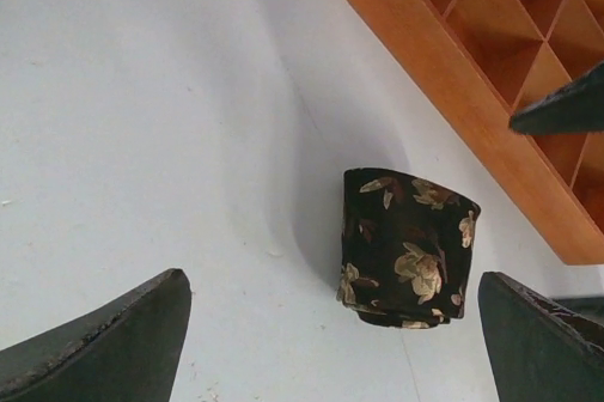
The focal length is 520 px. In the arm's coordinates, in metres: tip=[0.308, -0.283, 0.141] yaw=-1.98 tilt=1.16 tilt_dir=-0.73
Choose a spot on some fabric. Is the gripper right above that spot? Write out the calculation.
Fabric: at (410, 218)
Going straight down, the gripper lands at: (174, 296)
Offset right in the image ≈ 0.101 m
Offset up in the image ≈ 0.041 m
Image right, in the arm's axes = (cos(yaw), sin(yaw)) = (cos(-1.98), sin(-1.98)) = (-0.398, -0.917)
Image up, in the arm's axes = (-sin(yaw), cos(yaw)) = (0.917, -0.398)
Move = offset right × image right + offset up × image up = 0.101 × (-0.398, -0.917) + 0.041 × (0.917, -0.398) = (-0.003, -0.109) m
New position = tip + move = (0.308, -0.283) + (-0.003, -0.109) = (0.305, -0.392) m
Distance to move = √((-0.003)² + (-0.109)²) = 0.109 m
Lined up (within 0.02 m)? 0.109 ≥ 0.02, so no
